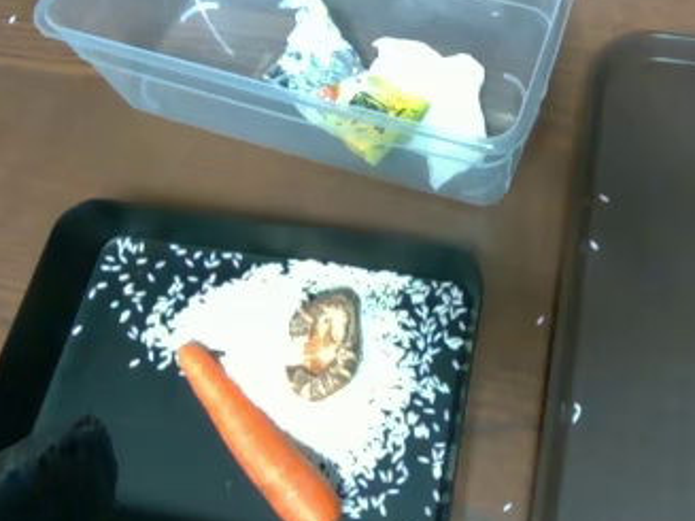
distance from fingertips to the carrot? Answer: approx. 0.303 m
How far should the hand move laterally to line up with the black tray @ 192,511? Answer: 0.139 m left
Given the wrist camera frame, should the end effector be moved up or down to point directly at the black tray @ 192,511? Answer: down
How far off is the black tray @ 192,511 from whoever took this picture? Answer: approx. 0.383 m
